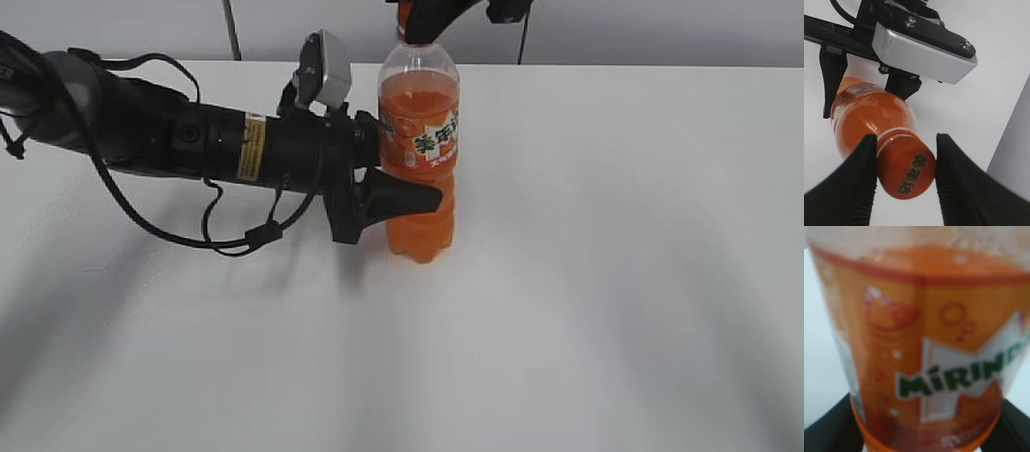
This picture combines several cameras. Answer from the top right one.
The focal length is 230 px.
**Where along the depth axis is pixel [991, 28], counting from the camera, in cm?**
39.9

**Given 30 centimetres, is pixel [892, 69] nearer the camera than that?**
Yep

**Depth estimate for the orange cap seen at [908, 172], please. Give it in cm.**
10.4

